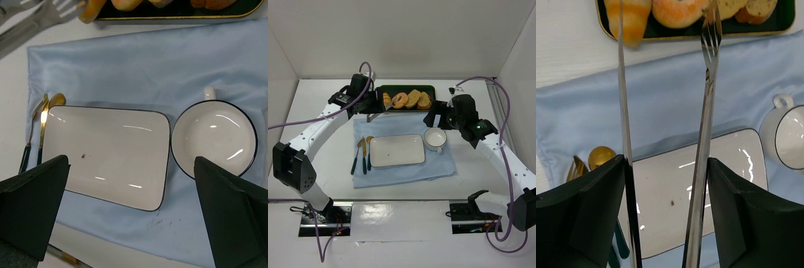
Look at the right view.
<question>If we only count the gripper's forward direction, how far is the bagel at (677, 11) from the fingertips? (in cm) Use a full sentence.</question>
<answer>Along where the gripper points, the separation between its tips and the bagel at (677, 11) is 22.5cm.</answer>
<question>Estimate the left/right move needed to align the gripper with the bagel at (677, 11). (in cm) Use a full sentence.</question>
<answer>The off-center distance of the bagel at (677, 11) from the gripper centerline is 0.8cm to the right.</answer>
